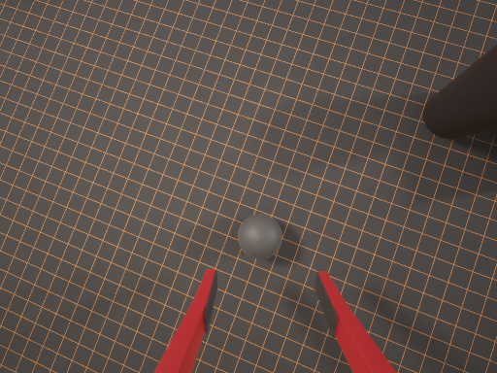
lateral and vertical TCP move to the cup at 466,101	Right: 6.0in, up: 4.5in
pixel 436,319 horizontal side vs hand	Right
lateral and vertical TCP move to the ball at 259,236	Left: 0.1in, up: 0.4in
